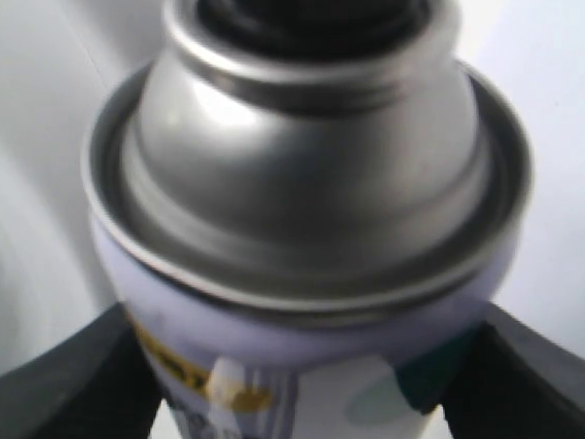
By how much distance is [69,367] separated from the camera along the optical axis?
0.268 ft

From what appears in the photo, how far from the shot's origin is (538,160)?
7.15 inches

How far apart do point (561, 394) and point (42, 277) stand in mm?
935

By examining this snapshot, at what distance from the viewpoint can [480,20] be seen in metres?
0.200

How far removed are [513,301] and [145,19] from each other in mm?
559

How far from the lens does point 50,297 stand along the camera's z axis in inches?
36.15

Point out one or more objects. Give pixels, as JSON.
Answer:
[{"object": "can", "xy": [307, 182]}]

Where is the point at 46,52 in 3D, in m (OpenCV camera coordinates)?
(-0.292, -0.198, 0.602)

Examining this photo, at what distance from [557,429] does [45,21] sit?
0.646 m

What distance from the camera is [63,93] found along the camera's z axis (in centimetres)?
64.2

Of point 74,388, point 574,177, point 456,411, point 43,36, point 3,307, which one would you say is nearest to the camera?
point 74,388

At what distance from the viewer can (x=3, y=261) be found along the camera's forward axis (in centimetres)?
84.4

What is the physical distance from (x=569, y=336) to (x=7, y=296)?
946mm

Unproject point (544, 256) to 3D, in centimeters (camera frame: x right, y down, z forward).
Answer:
(9.0, 1.3, 18.3)

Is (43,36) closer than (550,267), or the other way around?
(550,267)

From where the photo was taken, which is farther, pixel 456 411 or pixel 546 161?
pixel 546 161

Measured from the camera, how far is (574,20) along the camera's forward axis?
6.62 inches

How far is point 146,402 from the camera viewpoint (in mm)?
105
